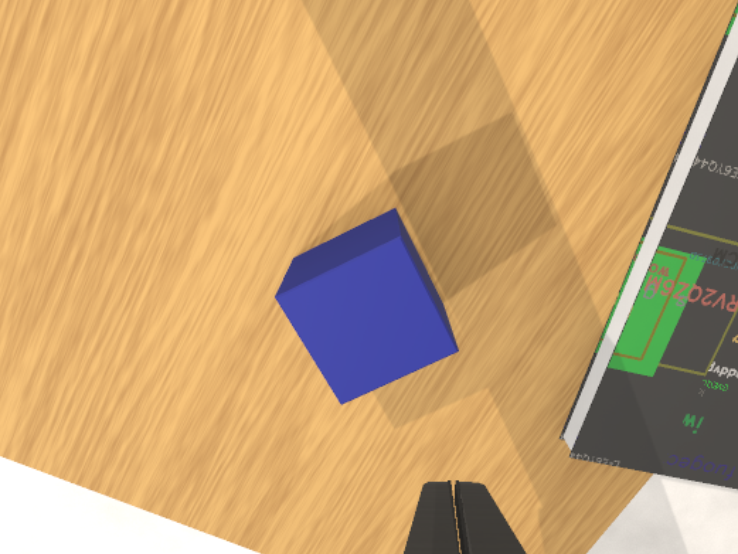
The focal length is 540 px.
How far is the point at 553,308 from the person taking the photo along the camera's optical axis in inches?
10.87

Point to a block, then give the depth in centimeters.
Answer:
[366,308], 21.7 centimeters

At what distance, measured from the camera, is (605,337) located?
27.9cm

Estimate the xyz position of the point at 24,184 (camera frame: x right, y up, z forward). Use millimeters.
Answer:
(-156, 42, 259)

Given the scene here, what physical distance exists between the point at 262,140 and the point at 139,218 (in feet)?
0.23

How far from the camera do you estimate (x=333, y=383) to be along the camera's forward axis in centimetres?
22.8

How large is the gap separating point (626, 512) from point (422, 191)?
0.774 ft

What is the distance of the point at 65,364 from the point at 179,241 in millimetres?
92

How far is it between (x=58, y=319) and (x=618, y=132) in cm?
28.6

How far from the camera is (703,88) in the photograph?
0.787ft

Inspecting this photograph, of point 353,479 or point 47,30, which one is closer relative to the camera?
point 47,30

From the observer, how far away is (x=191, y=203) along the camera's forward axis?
26.0 centimetres

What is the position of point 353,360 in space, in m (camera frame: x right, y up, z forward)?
(-0.006, -0.035, 0.224)

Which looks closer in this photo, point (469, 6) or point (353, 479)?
point (469, 6)

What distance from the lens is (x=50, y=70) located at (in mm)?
243

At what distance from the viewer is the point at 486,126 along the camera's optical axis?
24.8 centimetres

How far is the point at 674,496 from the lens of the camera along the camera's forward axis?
317mm
